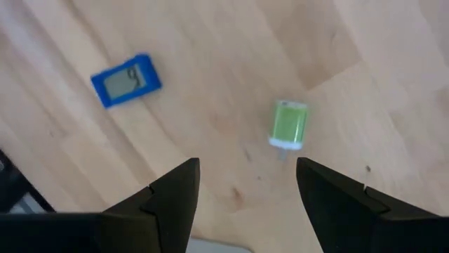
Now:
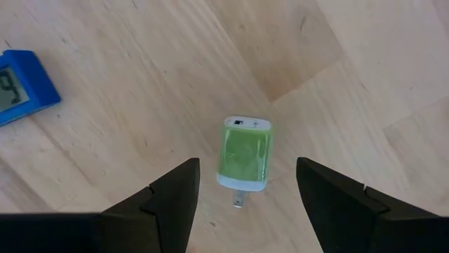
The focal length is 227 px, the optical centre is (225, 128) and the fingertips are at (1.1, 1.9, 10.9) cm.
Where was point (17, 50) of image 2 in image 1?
[141, 54]
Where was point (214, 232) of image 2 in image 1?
[260, 184]
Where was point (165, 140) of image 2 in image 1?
[230, 115]
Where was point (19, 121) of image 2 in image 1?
[132, 99]
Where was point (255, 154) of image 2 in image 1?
[296, 124]
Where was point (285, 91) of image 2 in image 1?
[317, 84]
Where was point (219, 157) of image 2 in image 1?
[271, 125]
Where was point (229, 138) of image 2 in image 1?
[279, 113]
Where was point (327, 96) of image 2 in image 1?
[348, 88]
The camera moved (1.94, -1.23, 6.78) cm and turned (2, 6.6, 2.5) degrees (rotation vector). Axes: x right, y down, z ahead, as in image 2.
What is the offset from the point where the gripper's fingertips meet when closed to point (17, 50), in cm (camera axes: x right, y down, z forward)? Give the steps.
Same point in image 1: (141, 54)
Lens distortion: small
Corrected for the turn = (141, 54) rotated by (-2, -6.6, -2.5) degrees = (108, 64)
Disparity in x = 108 - 17 = 91 px
Pixels from centre = 108 - 225 = -117 px
Depth = (focal length × move right - pixels from centre × move ahead) / disparity = (227 × 1.94 - (-117) × 6.78) / 91 = (440.38 - (-793.26)) / 91 = 1233.64 / 91 = 13.6 cm
Right of the camera = (x - centre x) × depth / focal length = (17 - 225) × 13.6 / 227 = -12.5 cm
Down from the camera = (y - centre y) × depth / focal length = (50 - 128) × 13.6 / 227 = -4.7 cm
Offset = (right, down, depth) - fingertips = (-12.5, -4.7, 13.6) - (1.1, 1.9, 10.9) = (-13.6, -6.6, 2.7) cm
Is that point where the fingertips would close? no
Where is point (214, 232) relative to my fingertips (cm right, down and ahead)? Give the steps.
Same point in image 1: (260, 184)
Lens distortion: small
Corrected for the turn = (260, 184) rotated by (-2, -6.6, -2.5) degrees = (236, 191)
Disparity in y = 191 - 232 = -41 px
Pixels from centre = 191 - 128 = 63 px
Depth = (focal length × move down - pixels from centre × move ahead) / disparity = (227 × (-1.23) - 63 × 6.78) / (-41) = (-279.21 - 427.14) / (-41) = -706.35 / (-41) = 17.2 cm
Right of the camera = (x - centre x) × depth / focal length = (214 - 225) × 17.2 / 227 = -0.8 cm
Down from the camera = (y - centre y) × depth / focal length = (232 - 128) × 17.2 / 227 = 7.9 cm
Offset = (right, down, depth) - fingertips = (-0.8, 7.9, 17.2) - (1.1, 1.9, 10.9) = (-1.9, 6.0, 6.3) cm
Is that point where the fingertips would close? no
